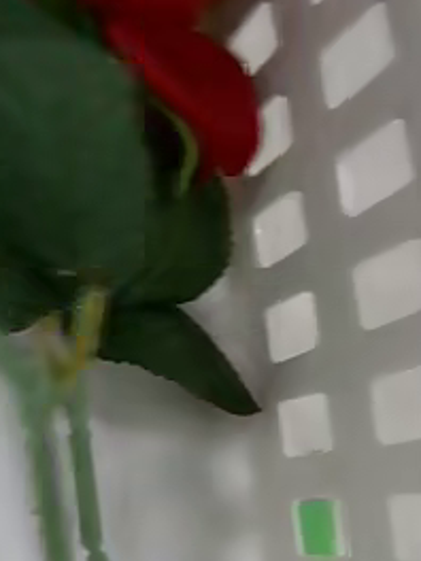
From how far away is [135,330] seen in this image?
0.647 feet

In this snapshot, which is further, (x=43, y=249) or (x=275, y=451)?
(x=275, y=451)

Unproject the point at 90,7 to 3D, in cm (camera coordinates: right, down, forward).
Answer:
(-2.6, -5.8, 18.6)

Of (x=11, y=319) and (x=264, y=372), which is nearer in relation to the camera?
(x=11, y=319)

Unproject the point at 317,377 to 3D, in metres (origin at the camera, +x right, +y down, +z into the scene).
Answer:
(0.025, 0.023, 0.197)

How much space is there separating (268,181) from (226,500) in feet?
0.26

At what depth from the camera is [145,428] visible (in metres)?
0.21

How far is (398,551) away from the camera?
0.17 m

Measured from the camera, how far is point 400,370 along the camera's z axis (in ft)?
0.56

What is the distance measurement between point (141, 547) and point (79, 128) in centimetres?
11.0

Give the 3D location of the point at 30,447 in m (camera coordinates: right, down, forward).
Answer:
(-0.041, 0.039, 0.188)

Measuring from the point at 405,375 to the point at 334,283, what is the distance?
0.096 ft

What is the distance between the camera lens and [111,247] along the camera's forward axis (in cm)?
16.0

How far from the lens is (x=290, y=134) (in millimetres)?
207

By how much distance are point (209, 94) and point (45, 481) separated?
9.4 cm

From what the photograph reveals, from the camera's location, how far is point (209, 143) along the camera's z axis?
0.19 m

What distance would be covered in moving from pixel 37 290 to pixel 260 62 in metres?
0.09

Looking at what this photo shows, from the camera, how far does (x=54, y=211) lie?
0.496 feet

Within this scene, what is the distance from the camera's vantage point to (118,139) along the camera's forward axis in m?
0.15

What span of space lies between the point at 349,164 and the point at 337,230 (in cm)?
1.4
